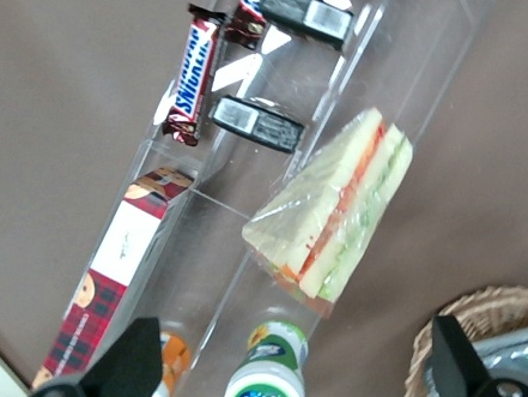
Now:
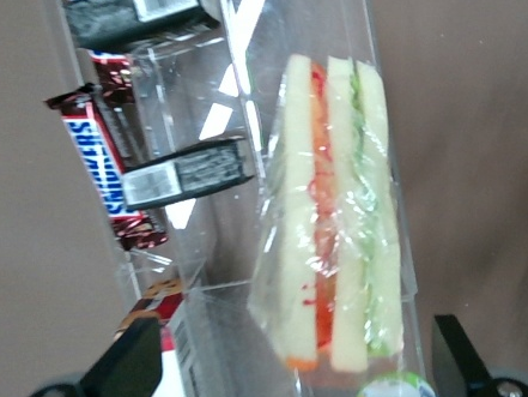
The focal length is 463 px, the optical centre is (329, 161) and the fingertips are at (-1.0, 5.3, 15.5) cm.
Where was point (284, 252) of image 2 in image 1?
[310, 214]
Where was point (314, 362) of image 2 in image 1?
[295, 276]
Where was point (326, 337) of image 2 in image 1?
[305, 268]
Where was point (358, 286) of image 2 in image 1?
[333, 256]
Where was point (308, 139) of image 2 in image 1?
[355, 163]
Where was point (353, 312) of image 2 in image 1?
[324, 267]
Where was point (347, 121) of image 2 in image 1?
[380, 168]
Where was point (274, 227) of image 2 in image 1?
[307, 197]
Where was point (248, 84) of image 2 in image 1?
[334, 102]
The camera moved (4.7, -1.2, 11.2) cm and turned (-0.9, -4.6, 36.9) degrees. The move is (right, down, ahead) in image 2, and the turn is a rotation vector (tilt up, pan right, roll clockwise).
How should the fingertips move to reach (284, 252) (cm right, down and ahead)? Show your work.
Match in image 1: (310, 214)
Lens distortion: small
With the camera's turn undone = (310, 214) rotated by (0.9, 4.6, -36.9) degrees = (378, 196)
Shift in x = 378 - 284 = 94 px
Pixels from centre = 378 - 329 = 49 px
Depth = (focal length * move right - pixels from centre * move ahead) / shift = (463 * 4.7 - 49 * 11.2) / 94 = (2176.1 - 548.8) / 94 = 1627.3 / 94 = 17.3 cm
Right of the camera = (x - centre x) * depth / focal length = (284 - 329) * 17.3 / 463 = -1.7 cm
Down from the camera = (y - centre y) * depth / focal length = (252 - 161) * 17.3 / 463 = 3.4 cm
From the fingertips = (right, down, depth) - fingertips = (-1.7, 3.4, 17.3) - (-1.0, 5.3, 15.5) = (-0.7, -1.9, 1.8) cm
Is that point where the fingertips would close? no
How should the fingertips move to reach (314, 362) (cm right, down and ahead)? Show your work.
Match in image 1: (295, 276)
Lens distortion: small
With the camera's turn undone = (295, 276) rotated by (0.9, 4.6, -36.9) degrees = (403, 255)
Shift in y = 255 - 362 = -107 px
Pixels from centre = 255 - 161 = 94 px
Depth = (focal length * move down - pixels from centre * move ahead) / shift = (463 * (-1.2) - 94 * 11.2) / (-107) = (-555.6 - 1052.8) / (-107) = -1608.4 / (-107) = 15.0 cm
Right of the camera = (x - centre x) * depth / focal length = (314 - 329) * 15.0 / 463 = -0.5 cm
Down from the camera = (y - centre y) * depth / focal length = (362 - 161) * 15.0 / 463 = 6.5 cm
From the fingertips = (right, down, depth) - fingertips = (-0.5, 6.5, 15.0) - (-1.0, 5.3, 15.5) = (0.5, 1.2, -0.5) cm
Is that point where the fingertips would close? maybe
